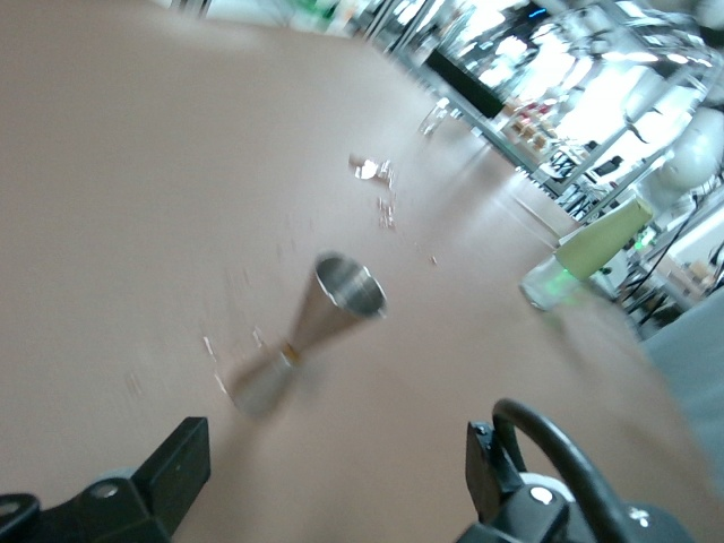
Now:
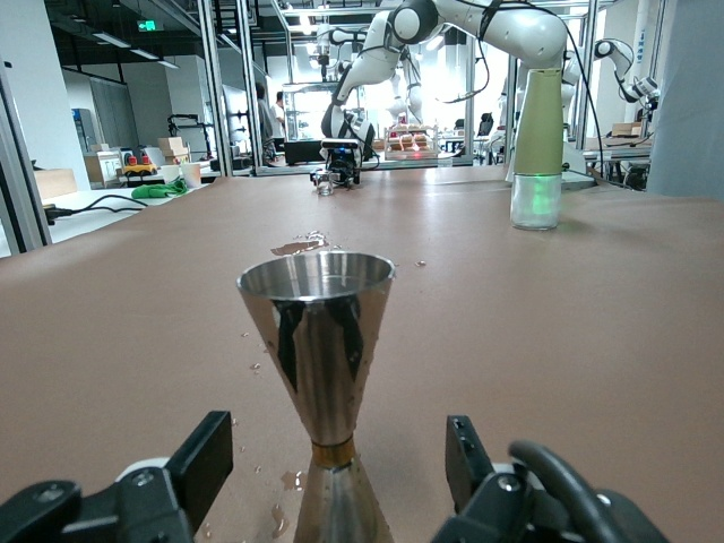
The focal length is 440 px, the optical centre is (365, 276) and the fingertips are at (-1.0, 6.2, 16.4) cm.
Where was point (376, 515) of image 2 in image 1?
[286, 392]
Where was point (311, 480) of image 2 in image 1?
[273, 353]
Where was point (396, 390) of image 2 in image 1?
[352, 341]
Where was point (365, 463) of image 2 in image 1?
[303, 367]
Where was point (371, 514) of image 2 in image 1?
[285, 390]
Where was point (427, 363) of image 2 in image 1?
[377, 337]
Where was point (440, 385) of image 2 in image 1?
[373, 357]
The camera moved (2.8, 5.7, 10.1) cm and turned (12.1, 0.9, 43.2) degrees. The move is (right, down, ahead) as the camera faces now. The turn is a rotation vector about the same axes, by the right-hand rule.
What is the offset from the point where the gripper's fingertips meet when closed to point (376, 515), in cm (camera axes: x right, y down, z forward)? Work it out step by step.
In image 1: (286, 392)
Lens distortion: small
Corrected for the turn = (286, 392) rotated by (-12.1, -0.9, -43.2) degrees = (418, 519)
Parallax in x = 418 - 376 = 42 px
Pixels from centre = 418 - 365 = 53 px
Depth = (focal length × move right - pixels from centre × move ahead) / parallax = (440 × 2.8 - 53 × 10.1) / 42 = (1232 - 535.3) / 42 = 696.7 / 42 = 16.6 cm
Right of the camera = (x - centre x) × depth / focal length = (376 - 365) × 16.6 / 440 = 0.4 cm
Down from the camera = (y - centre y) × depth / focal length = (515 - 276) × 16.6 / 440 = 9.0 cm
Offset = (right, down, depth) - fingertips = (0.4, 9.0, 16.6) - (-1.0, 6.2, 16.4) = (1.4, 2.8, 0.2) cm
If I closed now, would that point be between the fingertips? no
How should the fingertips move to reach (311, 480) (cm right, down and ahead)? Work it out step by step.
In image 1: (273, 353)
Lens distortion: small
Corrected for the turn = (273, 353) rotated by (-12.1, -0.9, -43.2) degrees = (378, 495)
Parallax in x = 378 - 311 = 67 px
Pixels from centre = 378 - 365 = 13 px
Depth = (focal length × move right - pixels from centre × move ahead) / parallax = (440 × 2.8 - 13 × 10.1) / 67 = (1232 - 131.3) / 67 = 1100.7 / 67 = 16.4 cm
Right of the camera = (x - centre x) × depth / focal length = (311 - 365) × 16.4 / 440 = -2.0 cm
Down from the camera = (y - centre y) × depth / focal length = (480 - 276) × 16.4 / 440 = 7.6 cm
Offset = (right, down, depth) - fingertips = (-2.0, 7.6, 16.4) - (-1.0, 6.2, 16.4) = (-1.0, 1.4, 0.0) cm
If I closed now, would that point be between the fingertips? maybe
